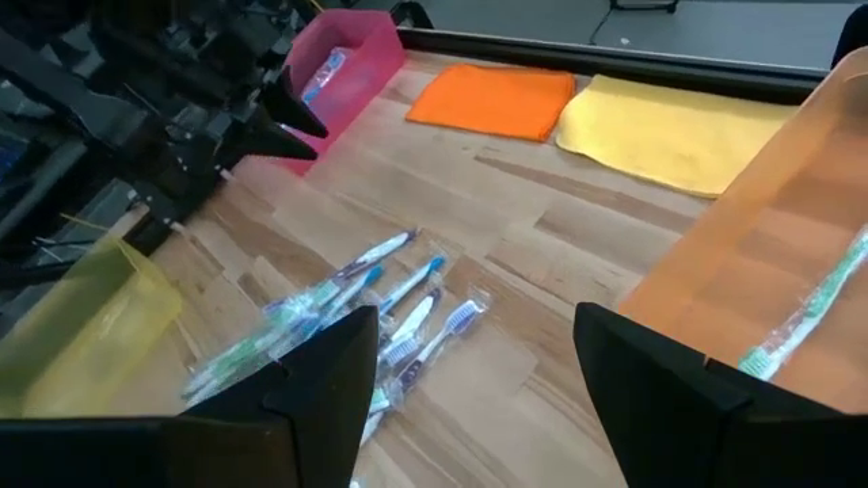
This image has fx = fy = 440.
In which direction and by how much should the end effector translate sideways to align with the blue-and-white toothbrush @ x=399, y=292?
Left 2 in.
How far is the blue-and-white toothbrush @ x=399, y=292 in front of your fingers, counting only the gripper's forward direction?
11 in.
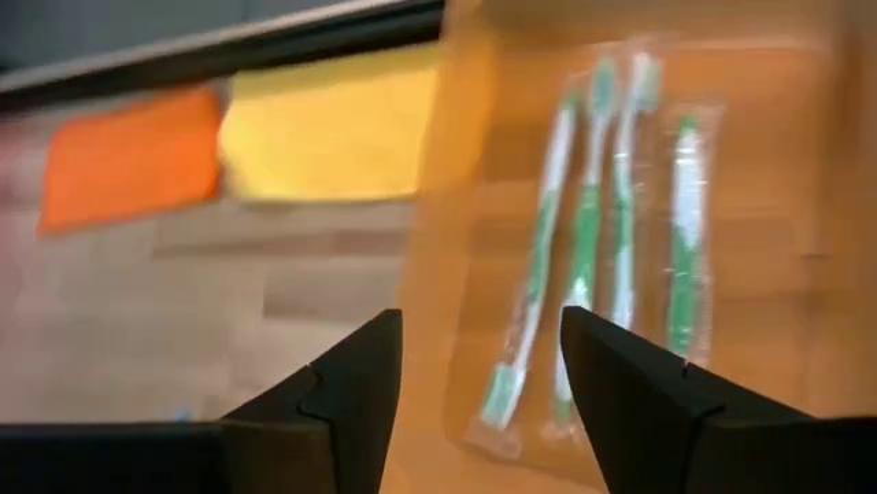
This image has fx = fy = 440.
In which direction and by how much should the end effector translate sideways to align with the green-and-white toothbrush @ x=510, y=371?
Right 1 in.
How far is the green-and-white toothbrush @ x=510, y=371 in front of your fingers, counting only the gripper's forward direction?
4 in.
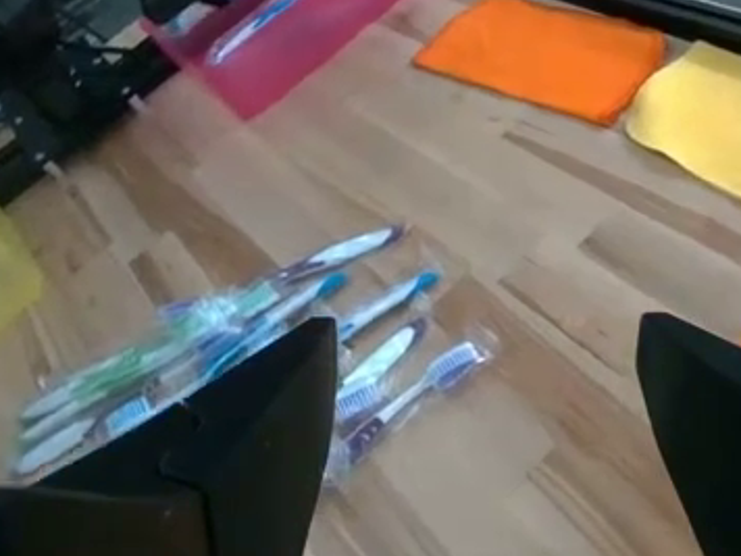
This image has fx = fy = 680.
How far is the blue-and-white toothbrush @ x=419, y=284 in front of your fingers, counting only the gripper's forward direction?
12 in.
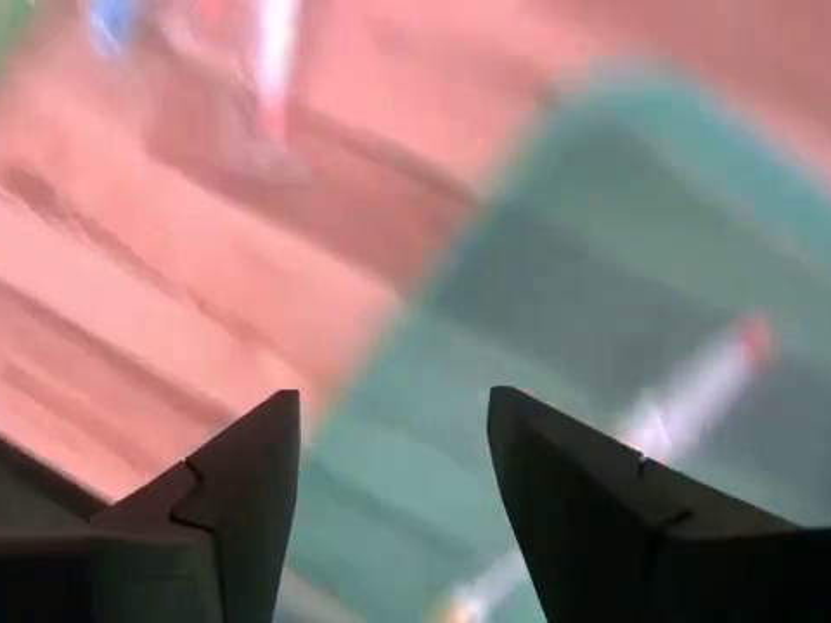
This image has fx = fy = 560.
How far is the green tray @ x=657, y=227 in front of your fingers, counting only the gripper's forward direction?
3 in.
